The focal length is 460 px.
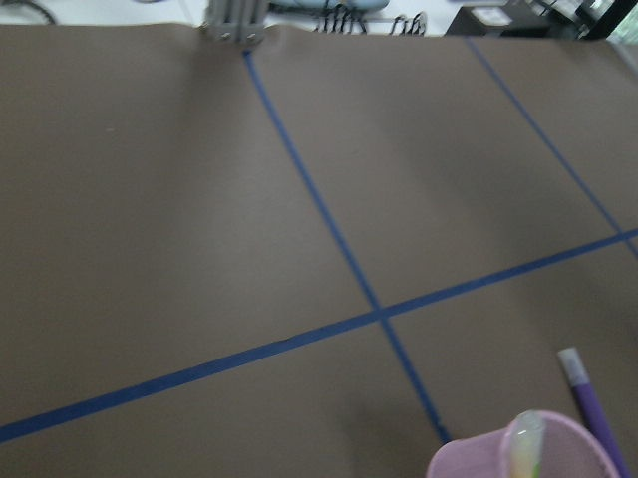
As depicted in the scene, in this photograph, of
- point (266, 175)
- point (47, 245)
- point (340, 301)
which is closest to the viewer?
point (47, 245)

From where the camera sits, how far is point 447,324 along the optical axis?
44.0 cm

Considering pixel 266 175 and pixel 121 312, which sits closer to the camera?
pixel 121 312

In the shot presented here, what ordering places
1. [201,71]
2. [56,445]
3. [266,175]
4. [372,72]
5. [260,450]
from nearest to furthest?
[56,445] → [260,450] → [266,175] → [201,71] → [372,72]

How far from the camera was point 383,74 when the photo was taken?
60.4 cm

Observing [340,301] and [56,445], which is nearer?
[56,445]

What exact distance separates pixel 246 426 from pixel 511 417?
0.775ft

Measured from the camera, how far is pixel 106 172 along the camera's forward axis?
40.9 cm

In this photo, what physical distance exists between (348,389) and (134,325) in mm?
176

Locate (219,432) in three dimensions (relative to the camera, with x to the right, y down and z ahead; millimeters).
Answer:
(-71, 138, 333)

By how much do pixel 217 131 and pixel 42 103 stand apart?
6.28 inches

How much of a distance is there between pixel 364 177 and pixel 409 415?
24.5cm

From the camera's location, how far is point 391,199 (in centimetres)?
49.8

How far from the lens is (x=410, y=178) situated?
1.712 feet

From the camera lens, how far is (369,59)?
611mm

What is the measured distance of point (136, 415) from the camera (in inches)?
12.66

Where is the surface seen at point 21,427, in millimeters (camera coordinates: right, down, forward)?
(-193, 121, 298)

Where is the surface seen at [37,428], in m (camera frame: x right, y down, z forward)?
(-0.184, 0.123, 0.301)

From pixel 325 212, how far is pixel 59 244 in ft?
0.769

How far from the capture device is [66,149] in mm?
408

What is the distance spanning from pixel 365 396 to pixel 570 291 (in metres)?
0.283

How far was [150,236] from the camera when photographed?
0.391 meters

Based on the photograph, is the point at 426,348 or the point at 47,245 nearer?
the point at 47,245
